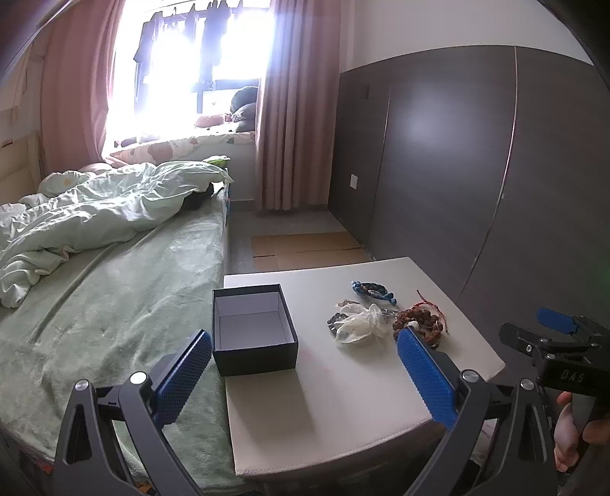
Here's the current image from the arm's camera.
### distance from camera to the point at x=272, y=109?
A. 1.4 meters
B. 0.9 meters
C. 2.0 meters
A.

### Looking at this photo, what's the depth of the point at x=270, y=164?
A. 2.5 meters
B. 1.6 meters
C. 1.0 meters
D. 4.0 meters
B.

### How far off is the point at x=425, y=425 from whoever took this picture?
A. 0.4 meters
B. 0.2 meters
B.

